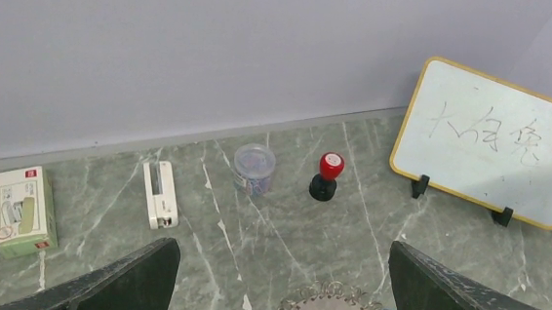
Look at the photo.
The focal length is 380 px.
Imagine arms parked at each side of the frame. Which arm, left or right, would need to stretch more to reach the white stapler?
right
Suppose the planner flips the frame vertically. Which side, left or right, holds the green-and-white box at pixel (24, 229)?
left
